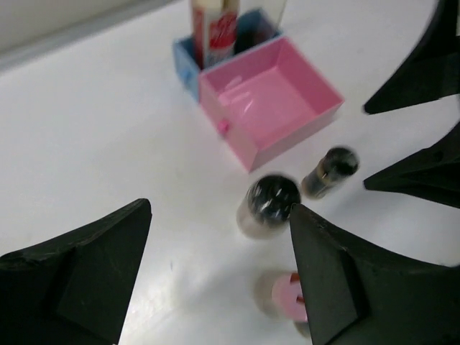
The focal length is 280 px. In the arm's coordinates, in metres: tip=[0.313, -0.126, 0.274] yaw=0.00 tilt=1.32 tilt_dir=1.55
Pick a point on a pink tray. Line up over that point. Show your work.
Pink tray: pixel (266, 98)
Where the gripper would land: (210, 267)
Gap right in the picture ≈ 0.086 m
Gap up in the picture ≈ 0.280 m
Picture right, in the arm's axes = (cos(yaw), sin(yaw)) = (cos(0.00), sin(0.00)) = (1.000, 0.000)
Picture up, in the arm's axes = (-sin(yaw), cos(yaw)) = (0.000, 1.000)
Move = gap right · picture right + gap up · picture up = 0.086 · (1.000, 0.000) + 0.280 · (0.000, 1.000) = (0.086, 0.280) m
New position = tip + move = (0.313, -0.126) + (0.086, 0.280) = (0.399, 0.154) m
Distance to move = √(0.086² + 0.280²) = 0.293 m
Lined up before the move (within 0.02 m)? 0.293 ≥ 0.02, so no
